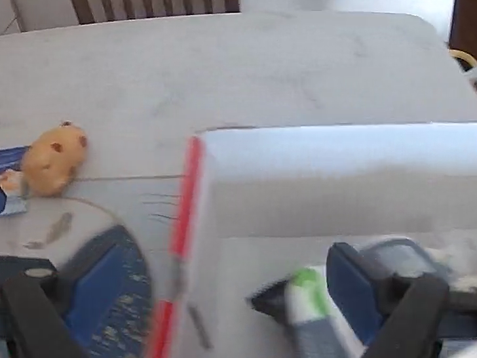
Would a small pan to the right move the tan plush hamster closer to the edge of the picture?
yes
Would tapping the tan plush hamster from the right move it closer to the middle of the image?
no
